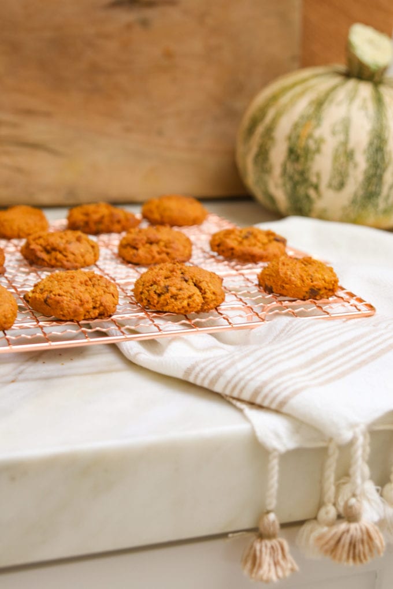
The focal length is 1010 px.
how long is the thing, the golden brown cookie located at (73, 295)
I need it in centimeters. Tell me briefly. My estimate is 6.5 centimetres.
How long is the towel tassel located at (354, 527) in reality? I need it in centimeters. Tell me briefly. Probably 8.4 centimetres.
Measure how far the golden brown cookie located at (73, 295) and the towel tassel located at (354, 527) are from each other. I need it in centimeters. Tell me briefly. Straight line: 24.7 centimetres.
